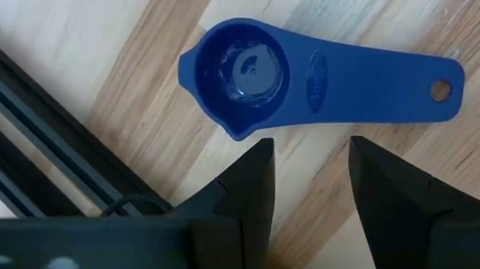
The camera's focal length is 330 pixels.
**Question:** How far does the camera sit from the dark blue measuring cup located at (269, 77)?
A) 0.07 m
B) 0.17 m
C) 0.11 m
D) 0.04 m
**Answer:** B)

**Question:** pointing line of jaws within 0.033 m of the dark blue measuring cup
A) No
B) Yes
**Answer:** B)

